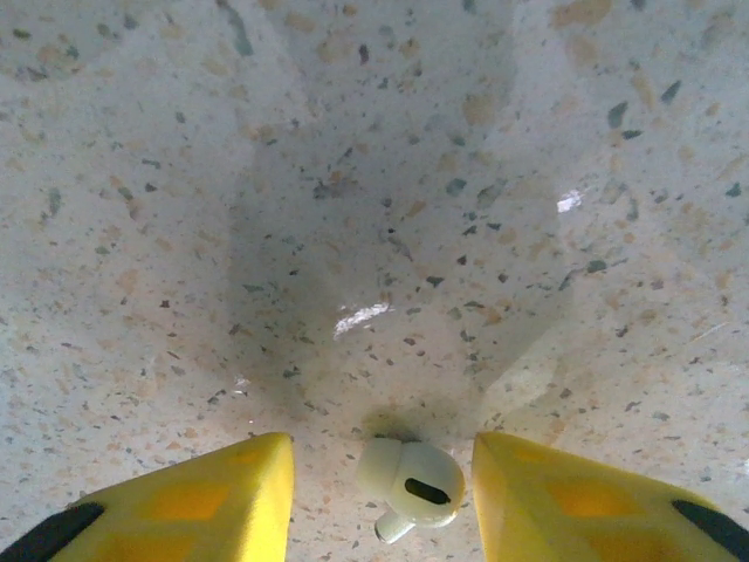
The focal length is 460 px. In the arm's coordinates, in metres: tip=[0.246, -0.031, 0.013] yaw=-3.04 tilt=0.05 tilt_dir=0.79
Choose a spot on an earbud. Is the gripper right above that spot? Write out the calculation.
Earbud: pixel (410, 482)
Going straight down, the gripper lands at: (383, 455)
Offset right in the image ≈ 0.006 m
Offset up in the image ≈ -0.002 m
Image right, in the arm's axes = (cos(yaw), sin(yaw)) = (cos(-3.04), sin(-3.04)) = (-0.995, -0.101)
Image up, in the arm's axes = (-sin(yaw), cos(yaw)) = (0.101, -0.995)
Move = offset right × image right + offset up × image up = 0.006 × (-0.995, -0.101) + (-0.002) × (0.101, -0.995) = (-0.006, 0.001) m
New position = tip + move = (0.246, -0.031) + (-0.006, 0.001) = (0.240, -0.030) m
Distance to move = √((-0.006)² + 0.001²) = 0.006 m
Lined up (within 0.02 m)? 0.006 < 0.02, so yes
